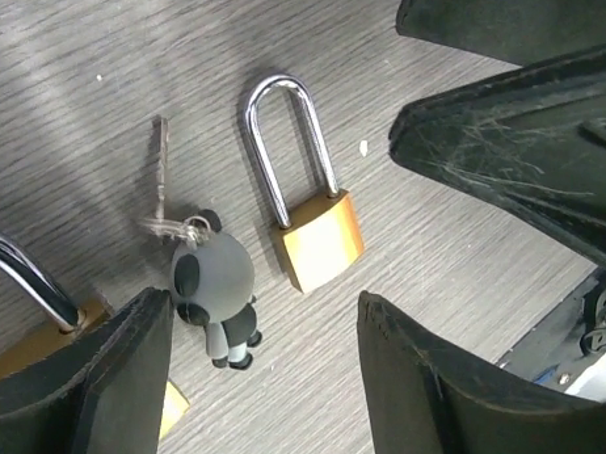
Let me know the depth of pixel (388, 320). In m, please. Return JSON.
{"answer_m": 0.12}
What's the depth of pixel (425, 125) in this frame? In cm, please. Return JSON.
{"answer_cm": 11}
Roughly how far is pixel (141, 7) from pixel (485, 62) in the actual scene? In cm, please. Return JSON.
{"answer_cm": 14}
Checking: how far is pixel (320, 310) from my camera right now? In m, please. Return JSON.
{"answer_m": 0.21}
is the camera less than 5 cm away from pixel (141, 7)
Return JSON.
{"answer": false}
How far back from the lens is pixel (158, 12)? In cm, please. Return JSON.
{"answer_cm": 13}
